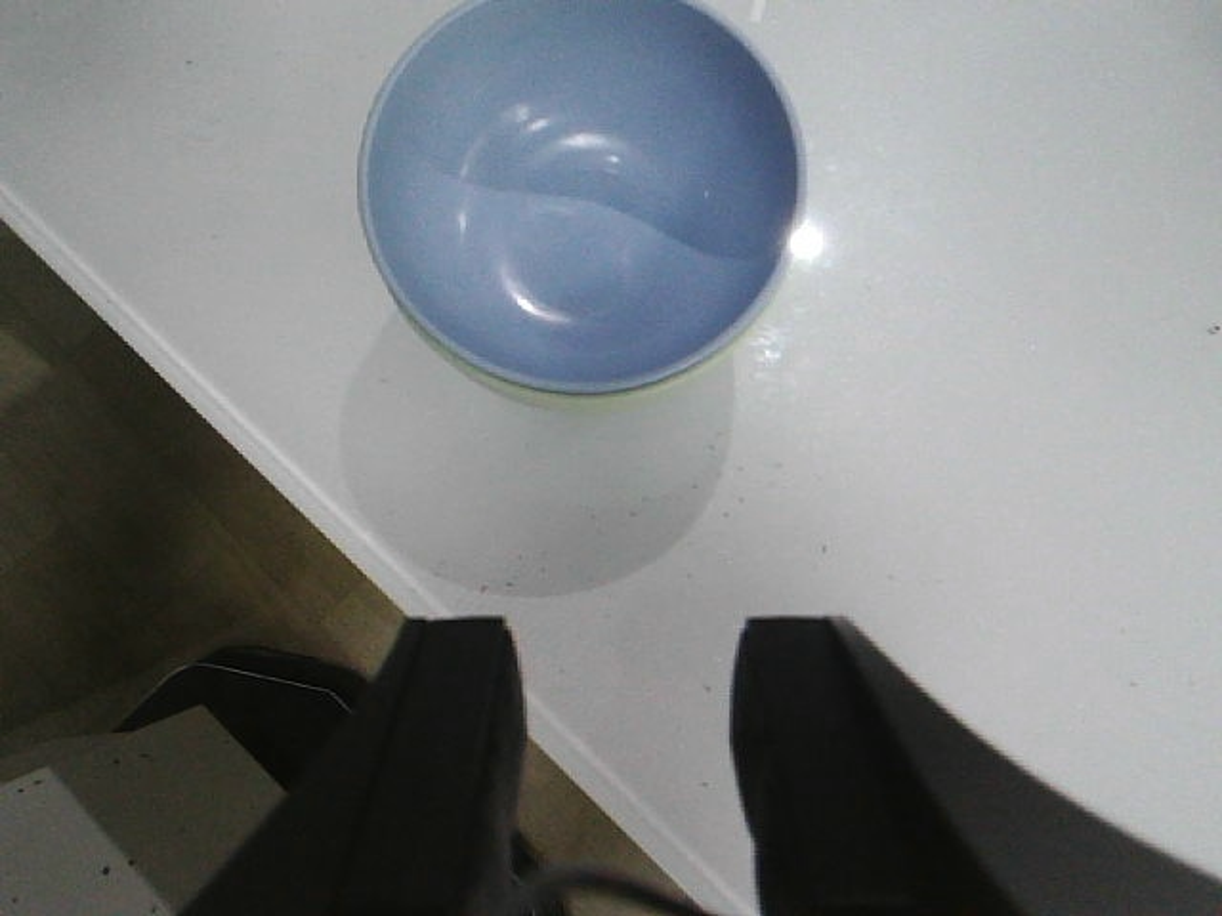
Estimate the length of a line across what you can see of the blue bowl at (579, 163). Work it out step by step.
Physical size ~ 13.2 cm
Edges: (361, 196), (797, 196)
Size in the image = 797 - 361 = 436 px
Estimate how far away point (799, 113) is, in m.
0.383
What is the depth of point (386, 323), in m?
0.351
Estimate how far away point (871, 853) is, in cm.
8.0
